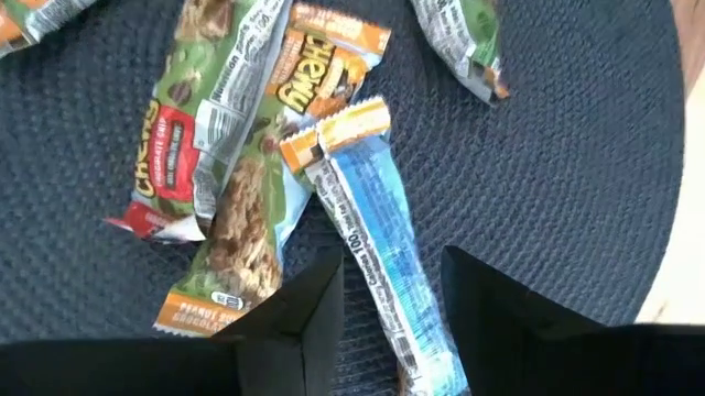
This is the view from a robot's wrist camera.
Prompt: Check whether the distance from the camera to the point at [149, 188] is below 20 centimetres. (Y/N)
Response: Y.

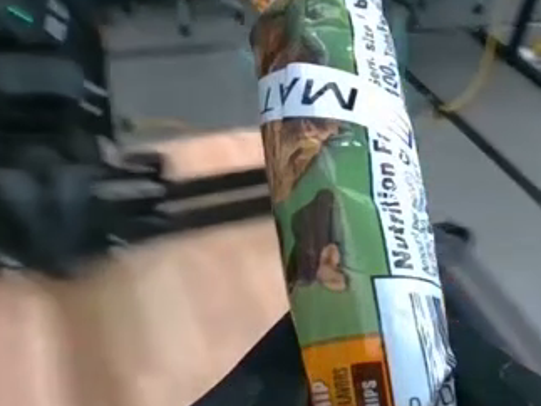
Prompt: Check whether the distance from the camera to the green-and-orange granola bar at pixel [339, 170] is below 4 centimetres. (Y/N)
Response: N.

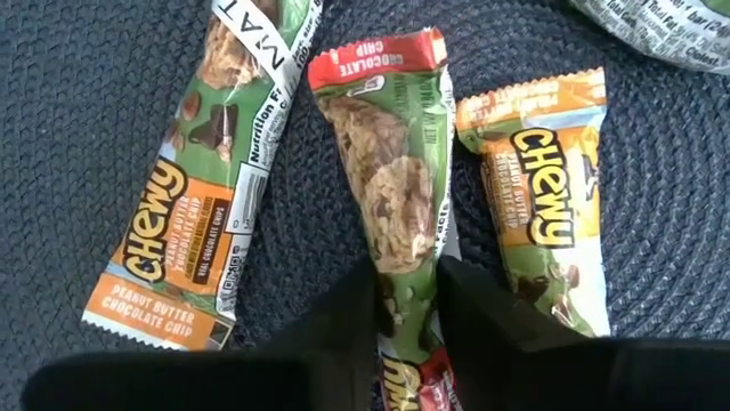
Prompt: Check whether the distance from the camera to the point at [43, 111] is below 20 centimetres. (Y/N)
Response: Y.

